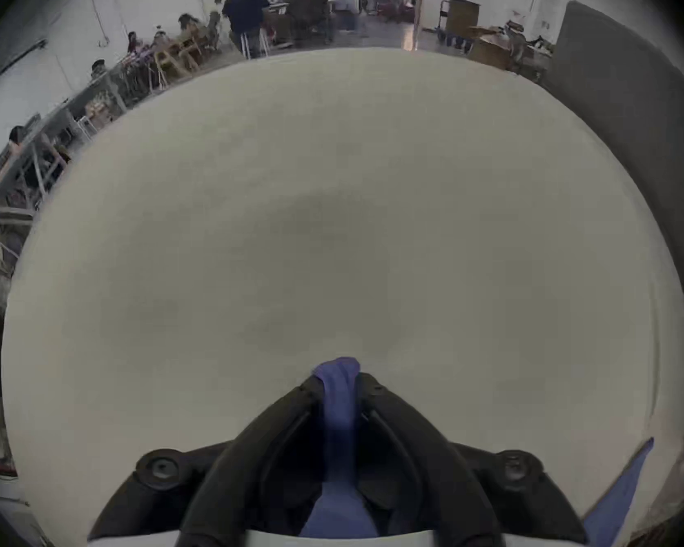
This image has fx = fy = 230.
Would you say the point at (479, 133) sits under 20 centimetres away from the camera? No
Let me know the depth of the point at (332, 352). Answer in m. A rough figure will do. Somewhere near 0.15 metres.
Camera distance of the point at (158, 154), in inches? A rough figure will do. It's 11 inches away.
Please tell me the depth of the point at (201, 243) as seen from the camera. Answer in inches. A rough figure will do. Maybe 7 inches.
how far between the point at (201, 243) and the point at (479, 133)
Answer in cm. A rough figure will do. That's roughly 38 centimetres.
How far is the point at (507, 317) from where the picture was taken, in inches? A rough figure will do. 6 inches, roughly.
